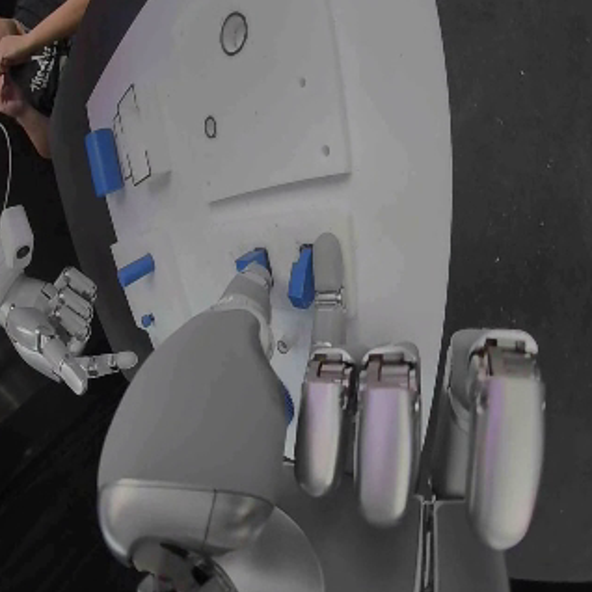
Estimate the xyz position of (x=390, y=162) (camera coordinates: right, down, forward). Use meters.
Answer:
(0.047, -0.054, 0.116)

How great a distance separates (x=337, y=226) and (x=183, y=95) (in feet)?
0.45

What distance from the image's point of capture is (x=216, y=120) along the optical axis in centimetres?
14.7

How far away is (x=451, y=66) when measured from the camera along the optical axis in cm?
8.7

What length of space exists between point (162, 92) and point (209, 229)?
10.8 cm

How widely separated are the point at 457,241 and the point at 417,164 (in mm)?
37

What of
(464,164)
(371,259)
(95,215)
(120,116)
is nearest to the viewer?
(464,164)

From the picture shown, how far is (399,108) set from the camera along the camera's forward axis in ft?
0.34

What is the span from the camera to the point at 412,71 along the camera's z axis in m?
0.09

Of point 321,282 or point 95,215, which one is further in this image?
point 95,215

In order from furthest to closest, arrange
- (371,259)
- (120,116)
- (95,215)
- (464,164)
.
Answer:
1. (95,215)
2. (120,116)
3. (371,259)
4. (464,164)

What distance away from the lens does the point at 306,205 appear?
0.15 m

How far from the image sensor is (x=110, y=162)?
0.22m

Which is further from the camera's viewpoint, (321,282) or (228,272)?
(228,272)

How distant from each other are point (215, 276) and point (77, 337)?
0.19 meters

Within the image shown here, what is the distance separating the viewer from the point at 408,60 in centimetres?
9.3

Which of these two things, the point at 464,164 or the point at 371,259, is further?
the point at 371,259

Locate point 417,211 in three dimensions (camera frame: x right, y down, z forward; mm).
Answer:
(61, -35, 117)

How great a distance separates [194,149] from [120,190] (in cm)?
17.0

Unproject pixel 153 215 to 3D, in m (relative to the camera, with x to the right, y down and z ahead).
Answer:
(-0.147, -0.070, 0.234)

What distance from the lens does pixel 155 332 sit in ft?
0.98

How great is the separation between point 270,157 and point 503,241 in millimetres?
131

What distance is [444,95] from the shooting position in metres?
0.09
